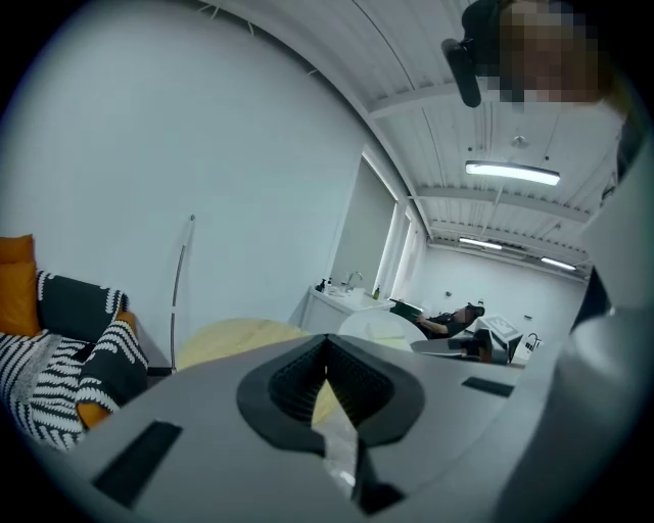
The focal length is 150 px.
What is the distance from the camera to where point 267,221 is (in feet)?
2.765

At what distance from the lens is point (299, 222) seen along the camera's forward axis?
1.006m

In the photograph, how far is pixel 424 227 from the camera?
10.899 feet

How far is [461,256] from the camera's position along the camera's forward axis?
10.703ft

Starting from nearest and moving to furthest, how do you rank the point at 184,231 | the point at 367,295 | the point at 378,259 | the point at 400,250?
the point at 184,231, the point at 367,295, the point at 378,259, the point at 400,250

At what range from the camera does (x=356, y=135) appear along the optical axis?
118.2 centimetres

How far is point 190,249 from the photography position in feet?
1.916

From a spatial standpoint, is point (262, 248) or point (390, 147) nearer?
point (262, 248)

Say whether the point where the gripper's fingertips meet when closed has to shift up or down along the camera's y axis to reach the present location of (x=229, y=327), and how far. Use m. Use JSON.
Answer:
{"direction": "down", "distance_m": 0.181}

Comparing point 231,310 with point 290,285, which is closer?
point 231,310

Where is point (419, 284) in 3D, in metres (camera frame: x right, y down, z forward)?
(2.601, 0.618, 3.884)

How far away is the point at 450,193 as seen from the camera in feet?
6.008

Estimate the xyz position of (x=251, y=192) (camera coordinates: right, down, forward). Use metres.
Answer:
(-0.392, -0.372, 0.736)

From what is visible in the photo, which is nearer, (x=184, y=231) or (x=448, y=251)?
(x=184, y=231)

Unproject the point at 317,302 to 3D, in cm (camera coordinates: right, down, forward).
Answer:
(-6.5, 31.6, 117.3)

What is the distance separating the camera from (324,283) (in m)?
1.211

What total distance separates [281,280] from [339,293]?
0.512 meters

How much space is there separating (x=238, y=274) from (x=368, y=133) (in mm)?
1764

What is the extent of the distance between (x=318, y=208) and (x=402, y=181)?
170.5 cm

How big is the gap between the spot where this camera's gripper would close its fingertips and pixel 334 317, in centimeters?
101.6

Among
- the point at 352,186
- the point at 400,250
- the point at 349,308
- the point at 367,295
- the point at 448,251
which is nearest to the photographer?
the point at 349,308

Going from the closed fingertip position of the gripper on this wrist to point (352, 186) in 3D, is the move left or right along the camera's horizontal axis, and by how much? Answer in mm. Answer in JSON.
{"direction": "right", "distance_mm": 229}

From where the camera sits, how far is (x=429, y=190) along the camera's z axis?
2024 mm

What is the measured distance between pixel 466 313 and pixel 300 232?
5.693ft

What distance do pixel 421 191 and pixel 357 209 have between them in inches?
58.00

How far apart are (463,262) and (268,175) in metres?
4.630

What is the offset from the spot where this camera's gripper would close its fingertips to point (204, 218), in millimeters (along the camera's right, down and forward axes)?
(-573, -261, 492)
